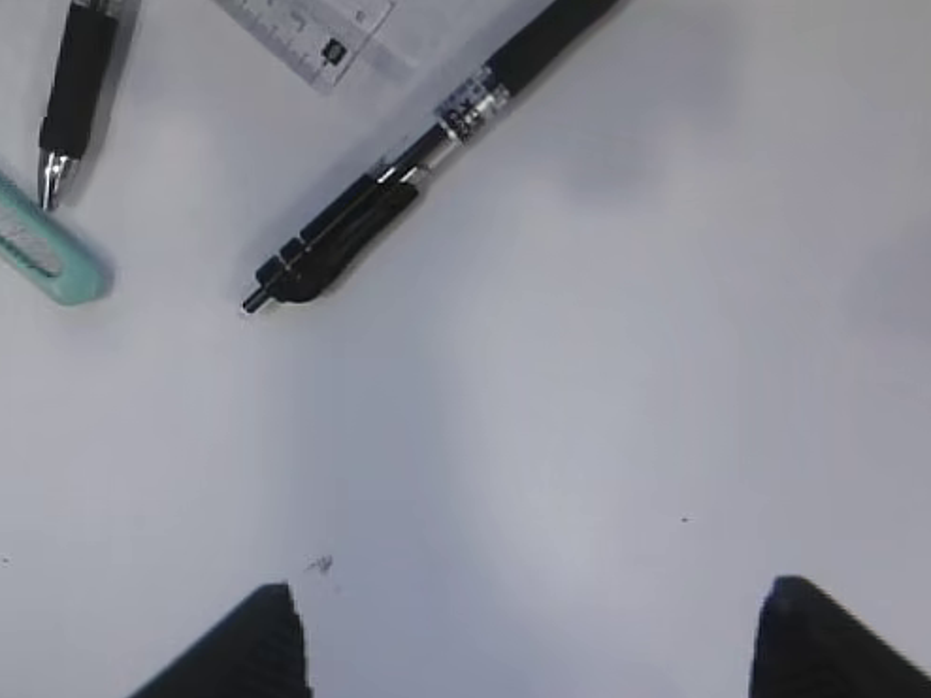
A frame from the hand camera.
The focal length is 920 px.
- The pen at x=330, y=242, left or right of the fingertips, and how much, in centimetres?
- 5.0 cm to the left
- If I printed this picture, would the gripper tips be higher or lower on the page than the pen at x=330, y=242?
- lower
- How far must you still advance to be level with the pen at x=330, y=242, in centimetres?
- 15.2 cm
